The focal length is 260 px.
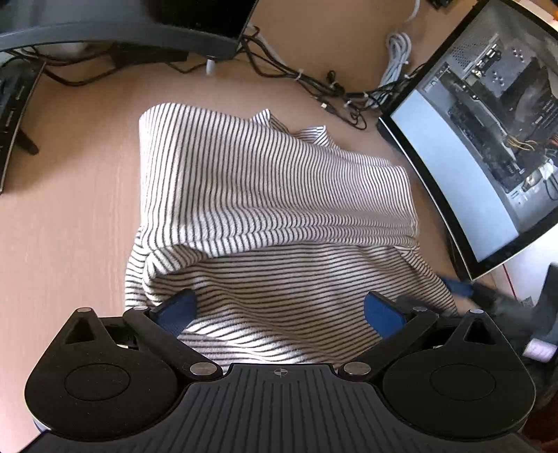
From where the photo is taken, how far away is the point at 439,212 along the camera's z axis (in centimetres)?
37.1

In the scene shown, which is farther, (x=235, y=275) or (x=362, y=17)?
(x=362, y=17)

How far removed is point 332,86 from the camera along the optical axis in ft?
1.43

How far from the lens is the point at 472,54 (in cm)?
28.0

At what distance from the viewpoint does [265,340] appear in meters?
0.14

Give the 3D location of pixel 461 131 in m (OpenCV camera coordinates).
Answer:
(0.298, -0.166, 0.334)

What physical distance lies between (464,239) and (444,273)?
2.68 inches

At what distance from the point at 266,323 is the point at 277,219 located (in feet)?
0.23

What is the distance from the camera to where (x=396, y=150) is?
0.46 m

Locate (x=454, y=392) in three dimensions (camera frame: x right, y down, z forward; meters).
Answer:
(0.043, 0.040, 0.045)

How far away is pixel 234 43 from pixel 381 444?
23.6 cm

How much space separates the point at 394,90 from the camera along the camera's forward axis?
44.1 cm

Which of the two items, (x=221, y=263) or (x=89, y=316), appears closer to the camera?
(x=89, y=316)

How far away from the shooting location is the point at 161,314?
0.10 meters

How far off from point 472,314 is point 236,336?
0.12 meters

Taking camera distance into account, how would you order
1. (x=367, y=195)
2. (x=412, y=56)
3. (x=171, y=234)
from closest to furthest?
1. (x=171, y=234)
2. (x=367, y=195)
3. (x=412, y=56)

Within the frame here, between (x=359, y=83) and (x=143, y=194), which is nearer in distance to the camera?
(x=143, y=194)

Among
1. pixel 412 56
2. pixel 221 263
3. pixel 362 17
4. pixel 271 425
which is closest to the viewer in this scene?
pixel 271 425

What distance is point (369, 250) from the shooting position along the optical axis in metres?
0.24

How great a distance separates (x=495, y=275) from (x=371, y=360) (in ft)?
1.85

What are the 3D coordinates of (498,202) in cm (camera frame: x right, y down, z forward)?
(31.1, -4.2, 27.9)

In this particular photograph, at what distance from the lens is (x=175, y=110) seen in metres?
0.17

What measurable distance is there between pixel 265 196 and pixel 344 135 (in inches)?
9.93
